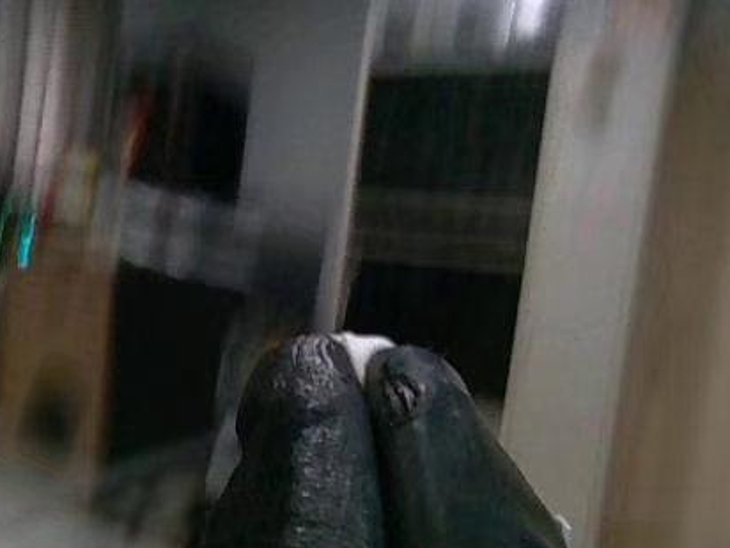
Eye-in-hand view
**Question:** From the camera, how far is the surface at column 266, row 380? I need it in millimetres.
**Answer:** I'd estimate 79 mm.

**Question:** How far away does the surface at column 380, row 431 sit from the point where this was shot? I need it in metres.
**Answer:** I'd estimate 0.08 m.

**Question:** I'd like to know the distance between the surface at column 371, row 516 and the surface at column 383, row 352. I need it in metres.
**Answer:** Best guess: 0.03 m.

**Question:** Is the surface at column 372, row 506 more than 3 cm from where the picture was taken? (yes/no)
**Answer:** yes

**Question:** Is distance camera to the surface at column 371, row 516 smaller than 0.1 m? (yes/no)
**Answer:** yes

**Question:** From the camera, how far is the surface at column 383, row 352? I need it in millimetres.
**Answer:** Depth: 88 mm.

